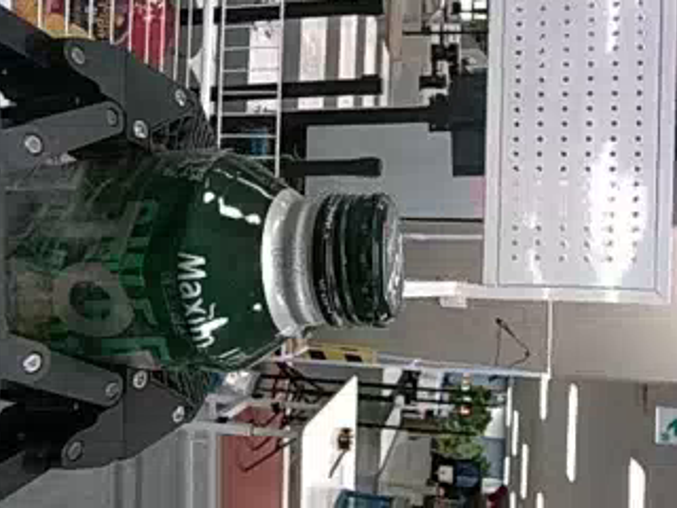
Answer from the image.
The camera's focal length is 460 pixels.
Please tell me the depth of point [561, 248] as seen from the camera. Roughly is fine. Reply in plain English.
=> The depth of point [561, 248] is 47 cm.
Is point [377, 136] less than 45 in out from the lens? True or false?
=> False
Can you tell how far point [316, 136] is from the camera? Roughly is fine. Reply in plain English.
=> In this image, the depth of point [316, 136] is roughly 231 cm.
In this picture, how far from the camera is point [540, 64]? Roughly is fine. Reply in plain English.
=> In camera coordinates, point [540, 64] has a depth of 47 cm.
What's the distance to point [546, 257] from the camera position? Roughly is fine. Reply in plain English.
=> The depth of point [546, 257] is 47 cm.
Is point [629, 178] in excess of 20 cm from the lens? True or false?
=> True
